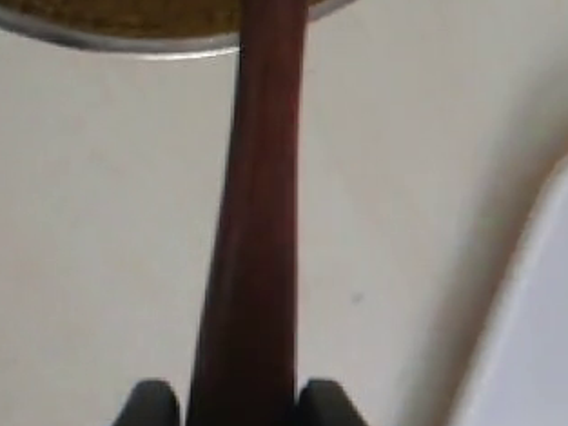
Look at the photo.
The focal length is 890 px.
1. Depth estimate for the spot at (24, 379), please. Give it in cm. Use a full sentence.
The image puts the spot at (24, 379) at a depth of 23.3 cm.
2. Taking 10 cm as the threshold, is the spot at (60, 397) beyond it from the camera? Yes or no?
Yes.
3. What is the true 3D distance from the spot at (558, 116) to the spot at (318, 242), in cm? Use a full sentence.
Measured in 3D, the distance from the spot at (558, 116) to the spot at (318, 242) is 8.6 cm.
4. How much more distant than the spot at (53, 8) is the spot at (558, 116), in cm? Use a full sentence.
Along the optical axis, the spot at (558, 116) is offset behind the spot at (53, 8) by 14.0 cm.
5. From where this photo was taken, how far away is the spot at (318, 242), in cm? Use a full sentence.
The camera depth at the spot at (318, 242) is 25.8 cm.
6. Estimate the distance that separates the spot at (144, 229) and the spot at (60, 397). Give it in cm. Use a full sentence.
Going straight from the spot at (144, 229) to the spot at (60, 397) covers 5.3 cm.
